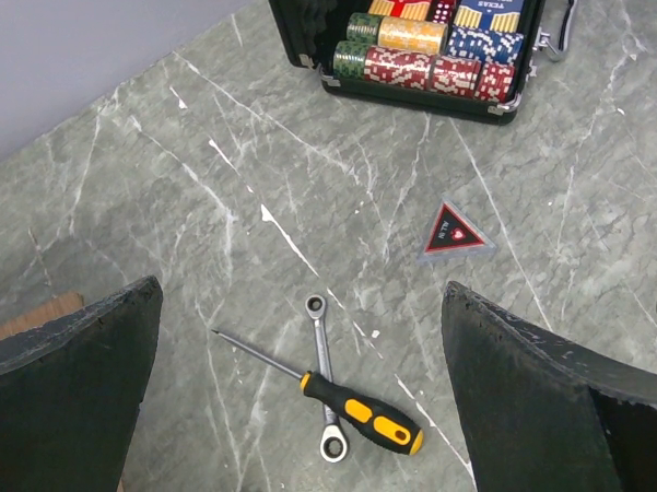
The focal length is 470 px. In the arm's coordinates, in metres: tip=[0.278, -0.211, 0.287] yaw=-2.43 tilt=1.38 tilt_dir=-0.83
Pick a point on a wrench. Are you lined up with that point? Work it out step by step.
Wrench: pixel (332, 436)
Spot straight below the gripper: (361, 404)
Gap right in the picture ~ -0.025 m
Gap up in the picture ~ -0.021 m
Picture right, in the arm's axes = (cos(yaw), sin(yaw)) = (cos(-2.43), sin(-2.43)) = (-0.757, -0.653)
Picture up, in the arm's axes = (-sin(yaw), cos(yaw)) = (0.653, -0.757)
Move = gap right * picture right + gap up * picture up = -0.025 * (-0.757, -0.653) + (-0.021) * (0.653, -0.757) = (0.005, 0.032) m
Goal = tip + move = (0.278, -0.211) + (0.005, 0.032) = (0.283, -0.179) m
Distance to move = sqrt(0.005**2 + 0.032**2) = 0.032 m
Lined up (within 0.02 m)? 0.032 >= 0.02, so no
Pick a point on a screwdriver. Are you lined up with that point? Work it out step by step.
Screwdriver: pixel (387, 426)
Spot straight below the gripper: (361, 404)
Gap right in the picture ~ 0.019 m
Gap up in the picture ~ -0.016 m
Picture right, in the arm's axes = (cos(yaw), sin(yaw)) = (cos(-2.43), sin(-2.43)) = (-0.757, -0.653)
Picture up, in the arm's axes = (-sin(yaw), cos(yaw)) = (0.653, -0.757)
Move = gap right * picture right + gap up * picture up = 0.019 * (-0.757, -0.653) + (-0.016) * (0.653, -0.757) = (-0.025, 0.000) m
Goal = tip + move = (0.278, -0.211) + (-0.025, 0.000) = (0.253, -0.211) m
Distance to move = sqrt((-0.025)**2 + 0.000**2) = 0.025 m
Lined up (within 0.02 m)? 0.025 >= 0.02, so no
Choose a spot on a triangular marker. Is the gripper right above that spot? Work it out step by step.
Triangular marker: pixel (455, 239)
Spot straight below the gripper: (361, 404)
Gap right in the picture ~ 0.089 m
Gap up in the picture ~ 0.146 m
Picture right, in the arm's axes = (cos(yaw), sin(yaw)) = (cos(-2.43), sin(-2.43)) = (-0.757, -0.653)
Picture up, in the arm's axes = (-sin(yaw), cos(yaw)) = (0.653, -0.757)
Move = gap right * picture right + gap up * picture up = 0.089 * (-0.757, -0.653) + 0.146 * (0.653, -0.757) = (0.028, -0.169) m
Goal = tip + move = (0.278, -0.211) + (0.028, -0.169) = (0.306, -0.380) m
Distance to move = sqrt(0.028**2 + (-0.169)**2) = 0.171 m
Lined up (within 0.02 m)? 0.171 >= 0.02, so no
